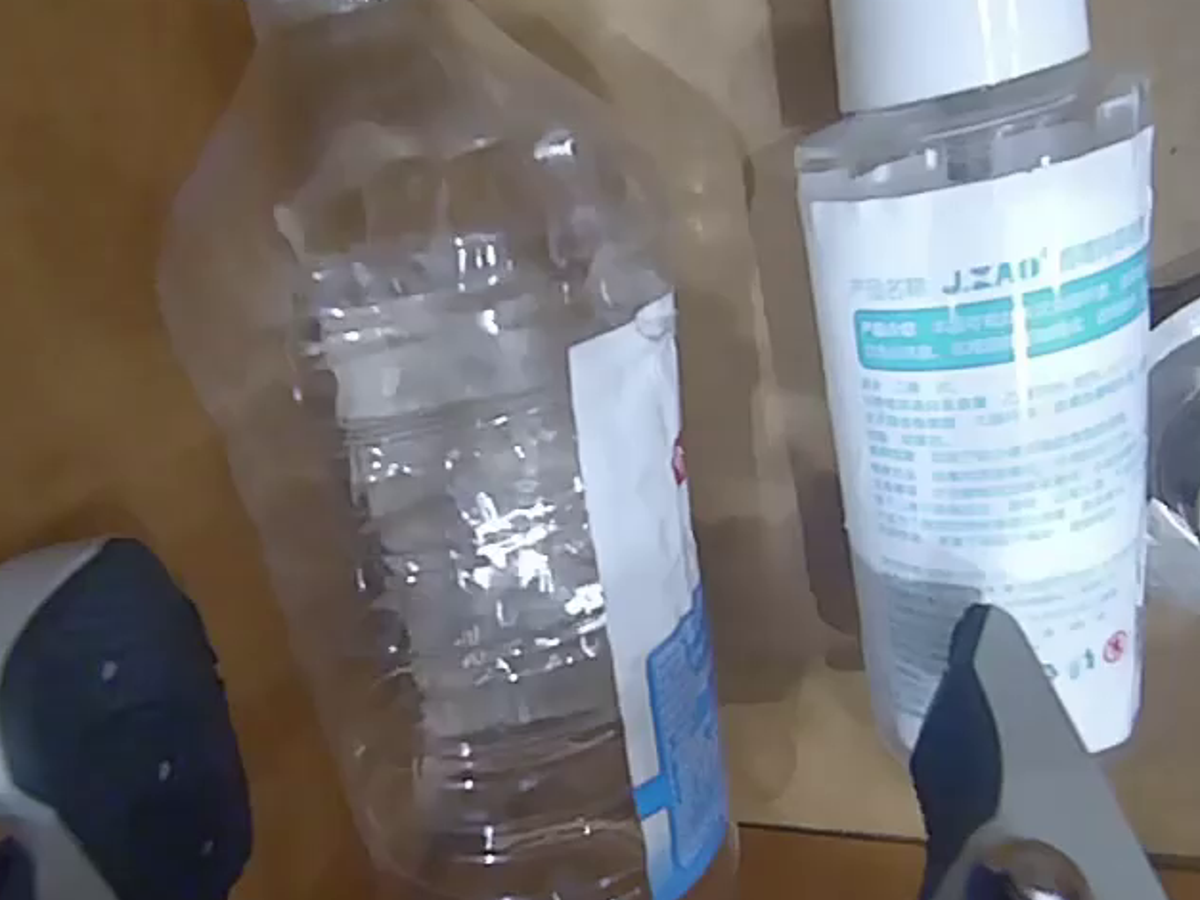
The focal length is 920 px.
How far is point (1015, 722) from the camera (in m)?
0.104
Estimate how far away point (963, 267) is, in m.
0.111
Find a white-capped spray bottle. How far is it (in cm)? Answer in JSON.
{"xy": [977, 200], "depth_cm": 10.7}
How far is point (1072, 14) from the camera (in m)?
0.105
